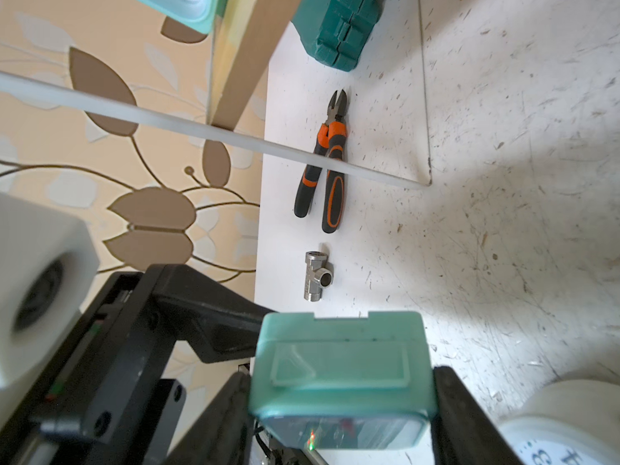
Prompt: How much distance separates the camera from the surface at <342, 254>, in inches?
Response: 12.2 inches.

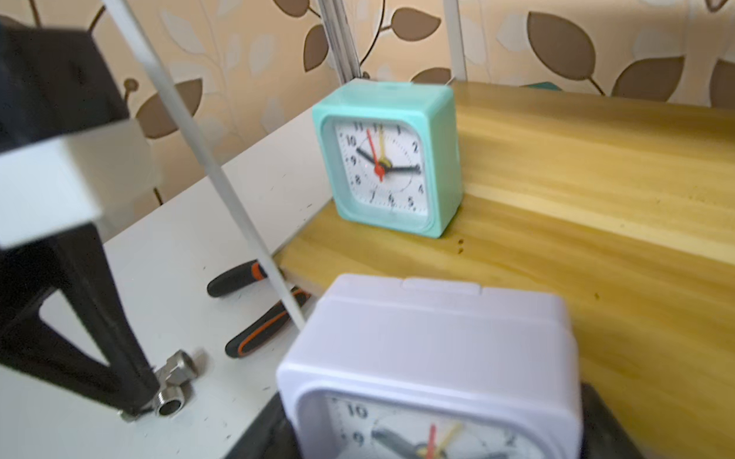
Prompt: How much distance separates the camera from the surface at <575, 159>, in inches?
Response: 8.0 inches.

